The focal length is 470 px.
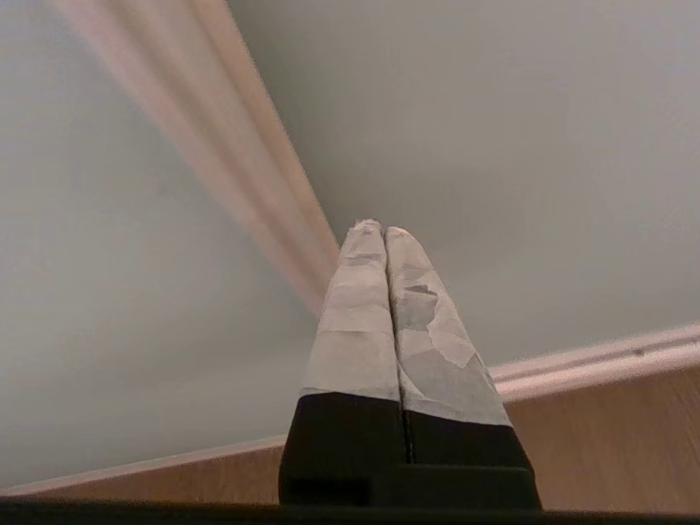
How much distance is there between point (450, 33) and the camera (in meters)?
0.183

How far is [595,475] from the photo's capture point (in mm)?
647

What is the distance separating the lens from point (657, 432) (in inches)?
23.29

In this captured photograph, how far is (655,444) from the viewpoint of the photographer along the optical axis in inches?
22.73

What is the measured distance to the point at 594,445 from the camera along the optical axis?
0.652m

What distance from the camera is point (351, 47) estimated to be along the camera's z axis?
17.8 cm
